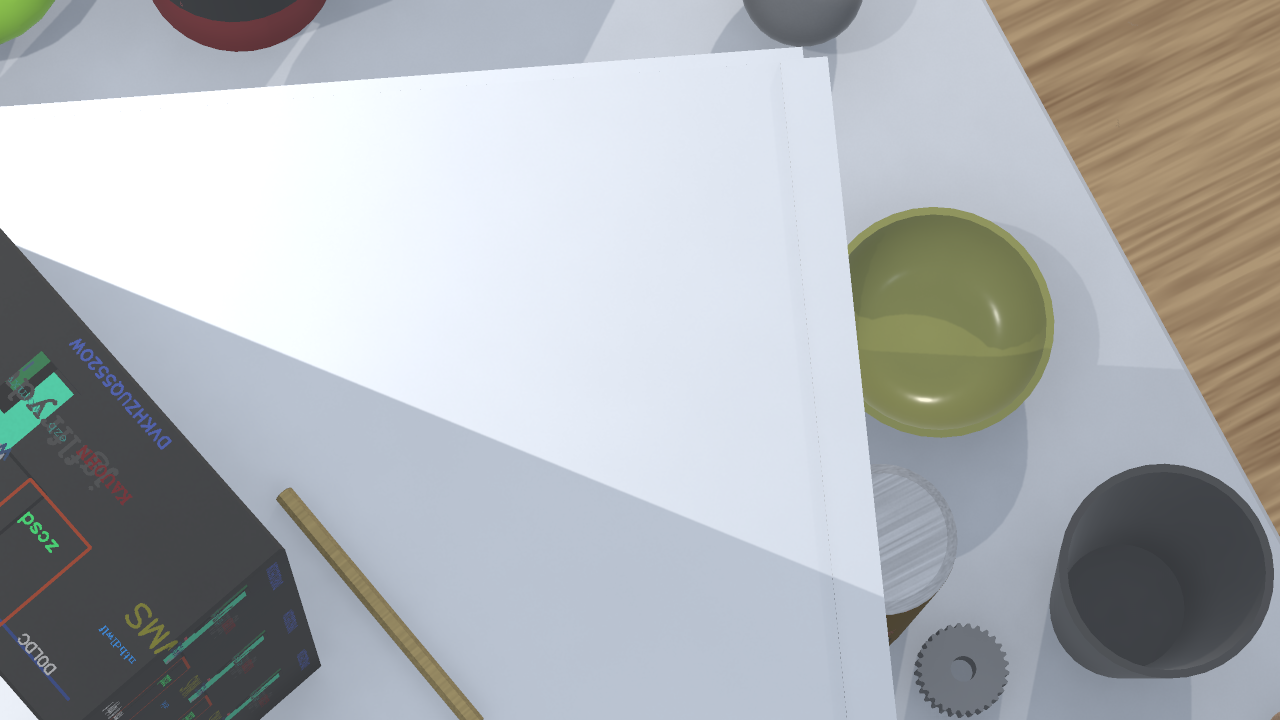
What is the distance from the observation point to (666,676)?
101.1 centimetres

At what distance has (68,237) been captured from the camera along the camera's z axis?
102.8 centimetres

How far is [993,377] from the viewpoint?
1438 mm

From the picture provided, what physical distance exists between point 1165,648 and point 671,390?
452 millimetres

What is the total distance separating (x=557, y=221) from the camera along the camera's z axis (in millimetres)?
1035

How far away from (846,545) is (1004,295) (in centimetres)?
43.8

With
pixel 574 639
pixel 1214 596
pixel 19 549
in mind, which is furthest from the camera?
pixel 1214 596

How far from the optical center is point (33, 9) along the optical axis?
1413mm

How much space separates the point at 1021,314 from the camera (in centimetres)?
143.9

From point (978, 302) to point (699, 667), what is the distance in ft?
1.518

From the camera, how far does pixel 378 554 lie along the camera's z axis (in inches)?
39.92

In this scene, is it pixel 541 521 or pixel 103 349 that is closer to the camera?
pixel 103 349

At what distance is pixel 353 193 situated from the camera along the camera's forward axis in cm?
103.4

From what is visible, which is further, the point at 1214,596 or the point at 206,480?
the point at 1214,596

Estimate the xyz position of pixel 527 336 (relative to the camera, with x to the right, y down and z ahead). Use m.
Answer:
(-0.031, -0.006, 1.028)

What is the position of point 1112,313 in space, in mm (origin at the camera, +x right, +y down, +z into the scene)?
(183, -18, 1453)

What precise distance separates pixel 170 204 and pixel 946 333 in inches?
19.01

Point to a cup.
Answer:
[1160, 575]
